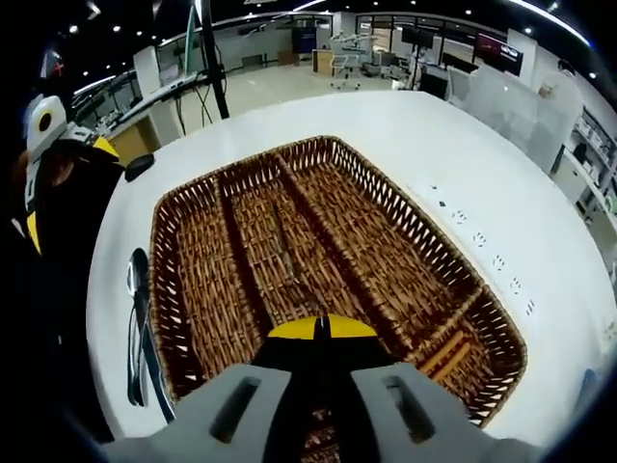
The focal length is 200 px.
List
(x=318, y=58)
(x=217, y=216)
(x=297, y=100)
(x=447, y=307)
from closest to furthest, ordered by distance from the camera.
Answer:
(x=447, y=307) → (x=217, y=216) → (x=297, y=100) → (x=318, y=58)

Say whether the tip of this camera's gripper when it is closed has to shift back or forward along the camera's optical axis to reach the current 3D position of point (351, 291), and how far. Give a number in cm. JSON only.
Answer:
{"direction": "forward", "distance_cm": 4.5}

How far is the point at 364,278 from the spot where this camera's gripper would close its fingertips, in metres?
0.030

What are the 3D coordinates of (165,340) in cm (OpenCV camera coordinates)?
(-12.3, 9.2, 10.8)

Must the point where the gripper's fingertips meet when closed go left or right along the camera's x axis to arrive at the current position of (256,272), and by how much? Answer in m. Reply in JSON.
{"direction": "left", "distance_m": 0.072}

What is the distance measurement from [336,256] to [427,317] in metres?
0.102

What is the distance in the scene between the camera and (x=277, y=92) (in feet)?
9.704

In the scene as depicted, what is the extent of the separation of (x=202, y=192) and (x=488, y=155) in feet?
1.922

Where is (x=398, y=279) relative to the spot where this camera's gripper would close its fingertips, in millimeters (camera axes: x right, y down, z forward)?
(63, -4, 50)

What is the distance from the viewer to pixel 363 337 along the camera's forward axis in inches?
3.32

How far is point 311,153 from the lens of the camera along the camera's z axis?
0.273 meters

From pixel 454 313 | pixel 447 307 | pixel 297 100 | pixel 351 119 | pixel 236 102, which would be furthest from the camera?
pixel 236 102

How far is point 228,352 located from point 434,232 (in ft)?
0.692

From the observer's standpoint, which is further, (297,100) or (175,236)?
(297,100)

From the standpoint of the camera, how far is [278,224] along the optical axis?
224mm

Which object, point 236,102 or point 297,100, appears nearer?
point 297,100

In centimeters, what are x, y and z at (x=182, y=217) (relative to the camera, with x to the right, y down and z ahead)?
(-18.8, -1.0, 23.3)

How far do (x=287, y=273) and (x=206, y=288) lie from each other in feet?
0.285

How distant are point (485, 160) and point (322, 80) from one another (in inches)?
165.48

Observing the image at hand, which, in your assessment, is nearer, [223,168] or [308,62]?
[223,168]

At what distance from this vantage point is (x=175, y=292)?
0.164m

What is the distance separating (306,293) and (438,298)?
0.125m

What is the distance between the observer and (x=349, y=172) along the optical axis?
263 mm

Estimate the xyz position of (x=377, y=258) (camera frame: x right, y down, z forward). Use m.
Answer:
(0.056, 0.033, 0.192)

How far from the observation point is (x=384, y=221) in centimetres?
22.1

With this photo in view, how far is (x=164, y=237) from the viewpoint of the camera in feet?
0.610

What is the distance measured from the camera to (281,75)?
4.004 meters
